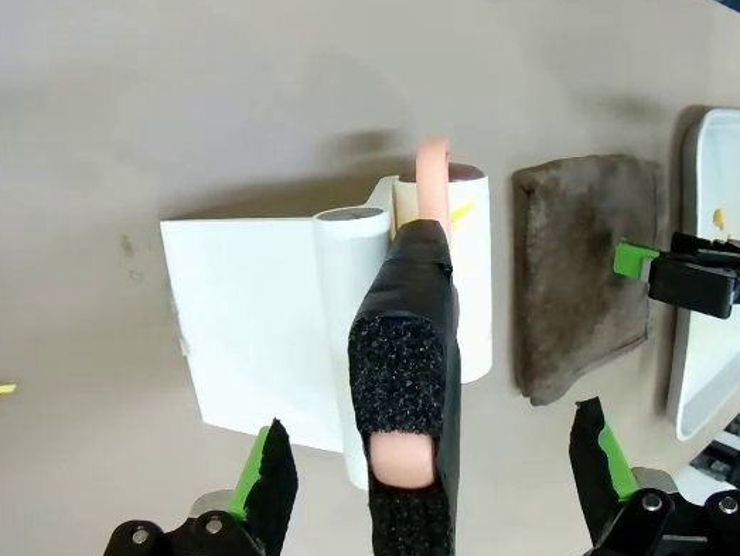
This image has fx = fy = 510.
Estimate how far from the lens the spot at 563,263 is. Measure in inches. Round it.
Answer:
Approximately 13 inches
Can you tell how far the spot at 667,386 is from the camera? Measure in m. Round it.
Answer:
Approximately 0.48 meters
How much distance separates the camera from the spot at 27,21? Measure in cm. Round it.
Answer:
Approximately 17 centimeters
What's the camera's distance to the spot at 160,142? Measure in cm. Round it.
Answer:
Approximately 21 centimeters
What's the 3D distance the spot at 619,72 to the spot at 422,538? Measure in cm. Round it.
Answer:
Approximately 37 centimeters
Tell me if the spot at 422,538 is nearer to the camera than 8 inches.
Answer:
Yes
